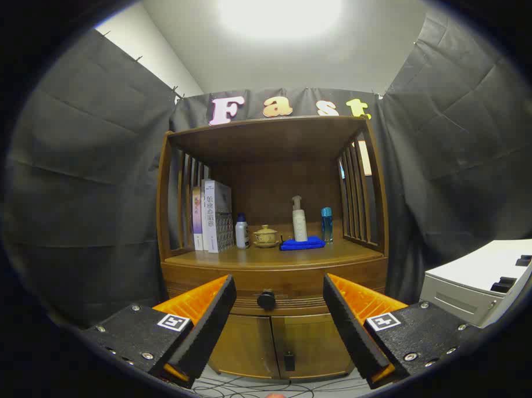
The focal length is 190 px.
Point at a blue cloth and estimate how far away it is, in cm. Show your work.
Position in the image: (313, 243)
Edges: (280, 245), (323, 241)
Apparent size = √((323 − 280)² + (245 − 241)²) = 43 px
True size ≈ 13.2 cm
Distance = focal length × true size ÷ apparent size = 190 × 13.2 ÷ 43 = 58.3 cm
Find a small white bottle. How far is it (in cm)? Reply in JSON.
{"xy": [298, 213], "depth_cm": 65.6}
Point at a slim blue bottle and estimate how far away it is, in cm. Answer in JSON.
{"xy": [327, 216], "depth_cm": 63.1}
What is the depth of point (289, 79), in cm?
200.4
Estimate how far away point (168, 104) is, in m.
1.25
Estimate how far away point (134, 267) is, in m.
0.69
